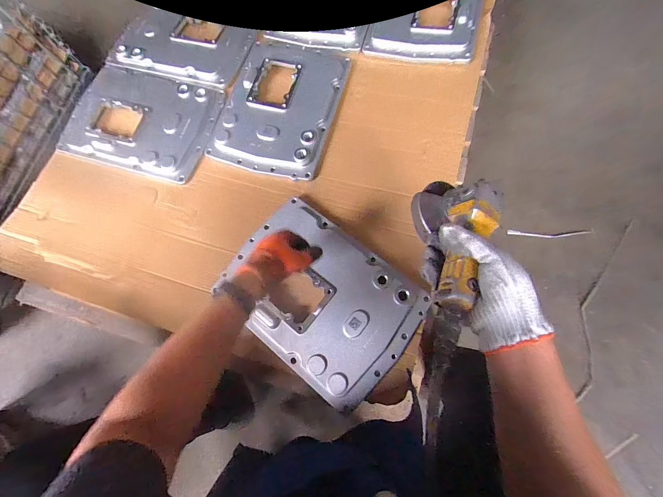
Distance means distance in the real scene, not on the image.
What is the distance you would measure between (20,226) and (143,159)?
0.334 meters

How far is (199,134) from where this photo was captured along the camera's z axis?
73.8cm

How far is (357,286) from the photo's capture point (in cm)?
58.2

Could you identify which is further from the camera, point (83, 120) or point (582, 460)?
point (83, 120)

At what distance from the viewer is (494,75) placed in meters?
1.389

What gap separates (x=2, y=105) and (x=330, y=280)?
1105 millimetres

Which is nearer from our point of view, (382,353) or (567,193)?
(382,353)

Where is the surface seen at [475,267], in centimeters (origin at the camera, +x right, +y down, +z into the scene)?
(15.6, 2.0, 31.5)

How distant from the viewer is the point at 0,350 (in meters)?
0.890

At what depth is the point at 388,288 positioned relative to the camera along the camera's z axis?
0.578 m

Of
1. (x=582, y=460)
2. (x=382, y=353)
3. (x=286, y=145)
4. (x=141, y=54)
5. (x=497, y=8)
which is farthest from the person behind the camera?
(x=497, y=8)

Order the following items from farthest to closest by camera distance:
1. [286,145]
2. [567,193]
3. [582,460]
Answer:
[567,193] → [286,145] → [582,460]

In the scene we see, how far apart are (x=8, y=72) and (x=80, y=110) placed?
11.86 inches

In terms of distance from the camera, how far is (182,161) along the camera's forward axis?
72.2 centimetres

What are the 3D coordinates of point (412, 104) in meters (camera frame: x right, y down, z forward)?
(0.214, -0.380, 0.766)

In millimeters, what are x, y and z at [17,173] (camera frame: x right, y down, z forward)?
(-989, -236, 911)

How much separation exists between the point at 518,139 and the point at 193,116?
3.629 feet

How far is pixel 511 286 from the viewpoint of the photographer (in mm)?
278

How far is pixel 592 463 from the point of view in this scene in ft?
0.825

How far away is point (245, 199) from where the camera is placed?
2.309 feet

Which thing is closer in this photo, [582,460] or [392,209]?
[582,460]

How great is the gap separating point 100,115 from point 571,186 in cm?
138.6

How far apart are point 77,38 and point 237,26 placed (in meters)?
0.655
